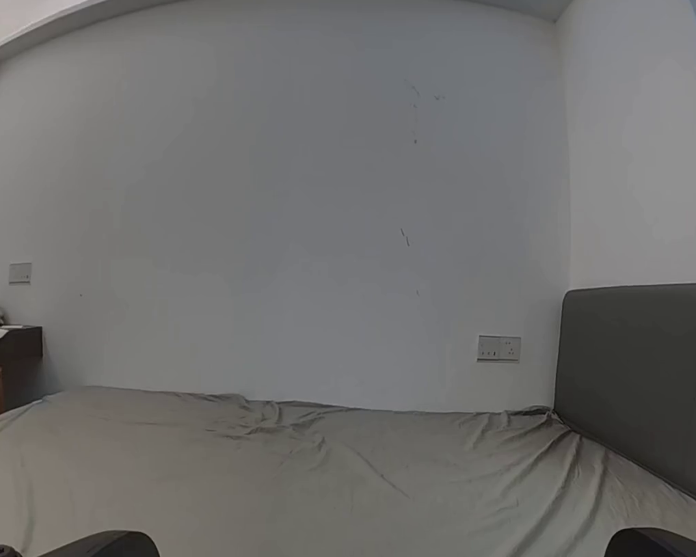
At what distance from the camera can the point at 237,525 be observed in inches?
21.86

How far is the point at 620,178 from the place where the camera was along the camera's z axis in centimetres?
108.0

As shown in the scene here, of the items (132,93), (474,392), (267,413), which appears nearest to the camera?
(267,413)

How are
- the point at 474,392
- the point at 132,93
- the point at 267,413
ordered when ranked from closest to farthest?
the point at 267,413 < the point at 474,392 < the point at 132,93

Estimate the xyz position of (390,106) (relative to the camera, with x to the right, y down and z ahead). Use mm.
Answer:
(156, -692, 1472)

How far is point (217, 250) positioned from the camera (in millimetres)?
1442

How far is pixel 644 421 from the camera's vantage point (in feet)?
2.510

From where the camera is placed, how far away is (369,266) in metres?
1.423

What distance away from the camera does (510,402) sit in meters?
1.358

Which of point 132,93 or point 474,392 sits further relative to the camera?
point 132,93

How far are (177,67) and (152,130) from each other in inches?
12.75

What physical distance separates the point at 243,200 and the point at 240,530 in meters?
1.177

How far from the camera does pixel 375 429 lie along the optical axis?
3.704ft

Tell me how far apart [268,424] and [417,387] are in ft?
1.871

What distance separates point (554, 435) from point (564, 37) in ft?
5.697

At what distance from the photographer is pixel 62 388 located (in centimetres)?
142.1

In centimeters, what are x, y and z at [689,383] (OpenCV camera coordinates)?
(77.8, 20.6, 63.0)

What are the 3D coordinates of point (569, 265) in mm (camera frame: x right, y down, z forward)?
(884, -79, 1398)

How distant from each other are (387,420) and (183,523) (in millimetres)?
816

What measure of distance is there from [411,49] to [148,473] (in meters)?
1.753

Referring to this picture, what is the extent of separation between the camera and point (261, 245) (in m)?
1.439
